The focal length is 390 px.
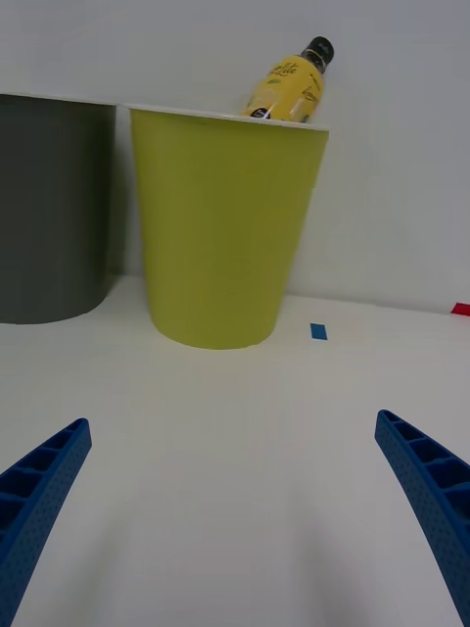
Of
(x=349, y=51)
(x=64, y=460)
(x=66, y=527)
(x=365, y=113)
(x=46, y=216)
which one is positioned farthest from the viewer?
(x=365, y=113)

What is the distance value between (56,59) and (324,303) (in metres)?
0.452

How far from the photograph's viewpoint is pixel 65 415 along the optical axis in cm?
31.1

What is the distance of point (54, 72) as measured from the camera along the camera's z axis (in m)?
0.444

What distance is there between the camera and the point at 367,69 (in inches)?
17.00

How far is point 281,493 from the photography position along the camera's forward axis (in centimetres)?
26.9

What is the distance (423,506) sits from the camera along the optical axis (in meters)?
0.107

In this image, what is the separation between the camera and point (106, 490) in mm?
256

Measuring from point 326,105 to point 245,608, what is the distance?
1.597 feet

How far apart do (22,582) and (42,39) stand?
0.531 metres

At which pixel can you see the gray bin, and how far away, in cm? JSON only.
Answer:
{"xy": [54, 211], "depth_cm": 37.7}

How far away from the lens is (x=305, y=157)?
34.0 cm

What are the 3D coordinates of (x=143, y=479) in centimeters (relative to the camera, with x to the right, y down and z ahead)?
(-6.3, 11.5, 26.6)

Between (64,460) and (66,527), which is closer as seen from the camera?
(64,460)

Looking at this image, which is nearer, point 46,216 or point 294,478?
point 294,478

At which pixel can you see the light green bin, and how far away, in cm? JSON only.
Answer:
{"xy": [227, 236], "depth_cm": 35.4}

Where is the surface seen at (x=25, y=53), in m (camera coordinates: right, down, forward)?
(-0.238, -0.299, 0.435)

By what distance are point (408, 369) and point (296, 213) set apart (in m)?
0.215

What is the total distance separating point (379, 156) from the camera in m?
0.477
